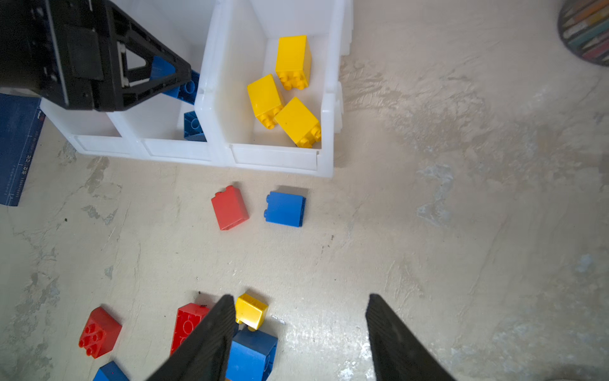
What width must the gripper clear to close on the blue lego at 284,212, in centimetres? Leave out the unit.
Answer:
4.1
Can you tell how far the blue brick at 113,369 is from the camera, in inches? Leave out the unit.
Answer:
10.6
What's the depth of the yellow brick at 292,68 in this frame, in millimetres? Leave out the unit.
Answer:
230
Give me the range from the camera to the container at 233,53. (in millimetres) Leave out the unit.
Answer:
217
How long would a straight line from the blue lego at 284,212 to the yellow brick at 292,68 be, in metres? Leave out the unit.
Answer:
0.145
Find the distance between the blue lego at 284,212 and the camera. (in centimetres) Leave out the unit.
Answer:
23.1
